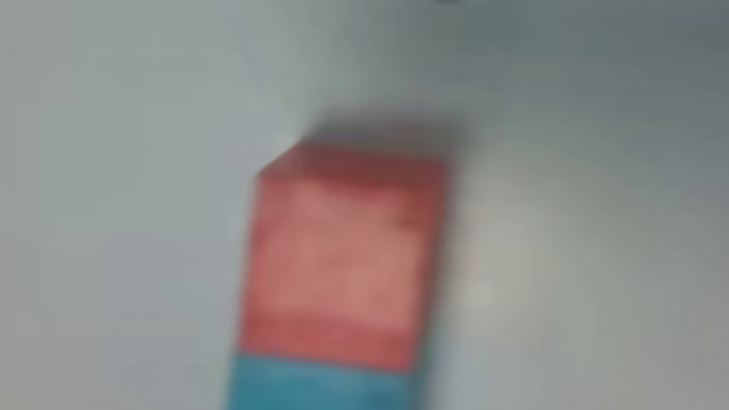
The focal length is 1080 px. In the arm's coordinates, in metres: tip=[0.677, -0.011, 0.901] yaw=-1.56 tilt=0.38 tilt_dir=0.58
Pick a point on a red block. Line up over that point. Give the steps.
Red block: pixel (349, 221)
Spot straight below the gripper: (478, 150)
Error right in the image ≈ -0.023 m
Error up in the image ≈ -0.008 m
Image right, in the arm's axes = (cos(yaw), sin(yaw)) = (cos(-1.56), sin(-1.56)) = (0.011, -1.000)
Image up, in the arm's axes = (-sin(yaw), cos(yaw)) = (1.000, 0.011)
Move = error right × image right + error up × image up = -0.023 × (0.011, -1.000) + (-0.008) × (1.000, 0.011) = (-0.008, 0.023) m
Target = tip + move = (0.677, -0.011) + (-0.008, 0.023) = (0.669, 0.012) m
Distance to move = √((-0.008)² + 0.023²) = 0.024 m
Lined up before the move (within 0.02 m)? 0.024 ≥ 0.02, so no
